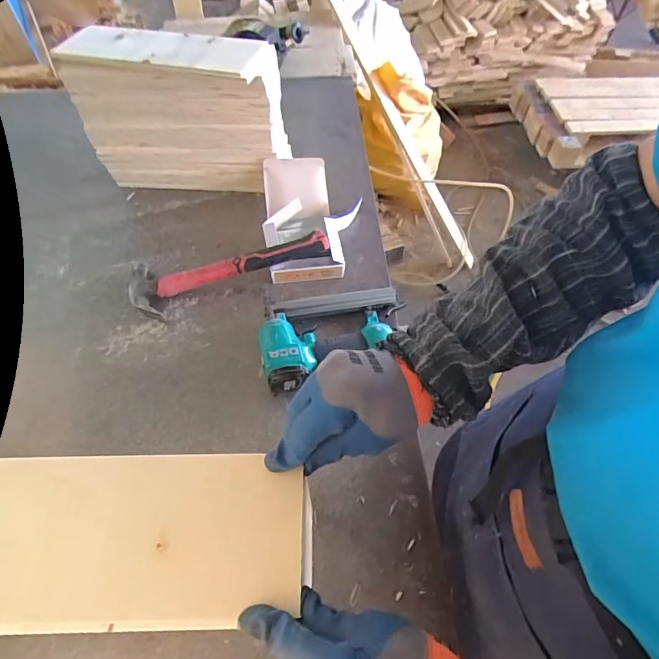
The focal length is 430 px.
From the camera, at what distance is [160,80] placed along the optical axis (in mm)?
740

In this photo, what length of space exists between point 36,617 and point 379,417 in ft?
0.897

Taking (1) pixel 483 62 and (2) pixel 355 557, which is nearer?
(2) pixel 355 557

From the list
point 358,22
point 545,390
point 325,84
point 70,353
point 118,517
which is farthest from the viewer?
point 358,22

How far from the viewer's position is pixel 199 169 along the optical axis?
2.829ft

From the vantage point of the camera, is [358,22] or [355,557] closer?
[355,557]

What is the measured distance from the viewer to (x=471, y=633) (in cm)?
51.4

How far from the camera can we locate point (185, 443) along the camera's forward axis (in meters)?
0.583

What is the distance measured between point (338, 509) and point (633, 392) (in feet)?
1.211

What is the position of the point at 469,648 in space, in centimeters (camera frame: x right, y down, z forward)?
(16.8, 38.4, 52.1)

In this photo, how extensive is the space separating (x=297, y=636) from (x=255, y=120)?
76.7cm

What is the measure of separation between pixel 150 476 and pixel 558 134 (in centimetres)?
229.5

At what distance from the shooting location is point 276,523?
0.334 m

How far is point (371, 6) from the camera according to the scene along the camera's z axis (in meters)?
1.655

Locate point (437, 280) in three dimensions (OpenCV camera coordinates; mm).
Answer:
(425, -192, 1696)

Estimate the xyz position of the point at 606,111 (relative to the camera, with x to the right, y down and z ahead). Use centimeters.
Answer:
(134.2, -105.7, 209.3)

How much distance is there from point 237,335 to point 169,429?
17.1 centimetres

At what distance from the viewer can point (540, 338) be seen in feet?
1.196

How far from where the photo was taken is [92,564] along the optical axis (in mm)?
316

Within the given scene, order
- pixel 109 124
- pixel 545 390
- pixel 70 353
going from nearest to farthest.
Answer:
pixel 545 390 < pixel 70 353 < pixel 109 124

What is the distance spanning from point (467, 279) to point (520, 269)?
145.7cm

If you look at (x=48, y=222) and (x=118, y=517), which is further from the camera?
(x=48, y=222)

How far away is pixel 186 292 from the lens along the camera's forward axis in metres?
0.717
